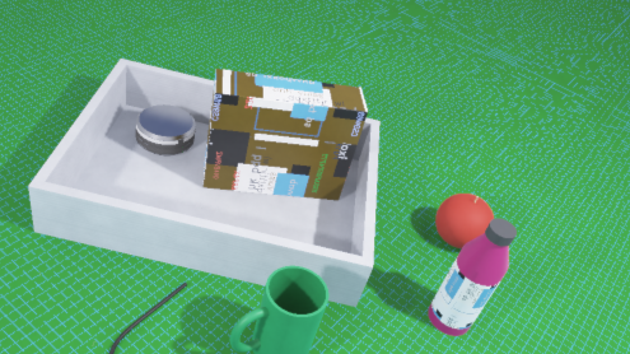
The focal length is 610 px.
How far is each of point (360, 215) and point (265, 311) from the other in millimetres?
236

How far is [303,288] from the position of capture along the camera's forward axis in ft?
2.142

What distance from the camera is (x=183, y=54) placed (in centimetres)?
109.1

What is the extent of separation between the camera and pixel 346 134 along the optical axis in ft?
2.615

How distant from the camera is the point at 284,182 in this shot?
0.843 m

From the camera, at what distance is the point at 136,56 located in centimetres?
105.2

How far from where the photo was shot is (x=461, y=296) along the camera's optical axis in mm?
697

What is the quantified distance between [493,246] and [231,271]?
0.993 feet

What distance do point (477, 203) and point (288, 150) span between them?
266 millimetres

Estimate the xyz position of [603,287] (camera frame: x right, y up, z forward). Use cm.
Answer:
(40.6, -15.6, 86.5)

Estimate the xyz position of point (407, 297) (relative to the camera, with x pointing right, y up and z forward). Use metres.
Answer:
(0.118, -0.153, 0.770)

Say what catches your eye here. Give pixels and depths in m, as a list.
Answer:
- can (166, 130): 0.856 m
- box (281, 135): 0.788 m
- bottle (472, 279): 0.677 m
- mug (283, 329): 0.603 m

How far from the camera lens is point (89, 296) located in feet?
2.190

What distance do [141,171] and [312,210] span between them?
0.798 ft

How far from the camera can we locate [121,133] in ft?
2.904
